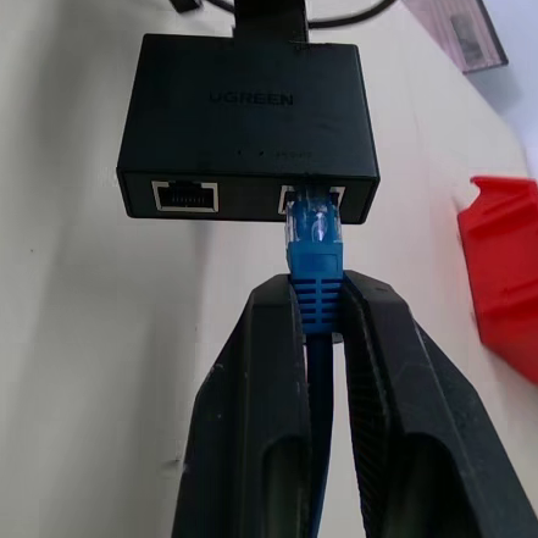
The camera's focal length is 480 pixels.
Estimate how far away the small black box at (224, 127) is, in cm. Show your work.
Actual size ≈ 5.9 cm
Opposite edges: (126, 125), (371, 132)
Size in pixels = √((371 - 126)² + (132 - 125)²) = 245 px
Distance from the camera = focal length × actual size / size in pixels = 480 × 5.9 / 245 = 11.6 cm
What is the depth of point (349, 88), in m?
0.128
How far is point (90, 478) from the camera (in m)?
0.135
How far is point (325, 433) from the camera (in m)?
0.092
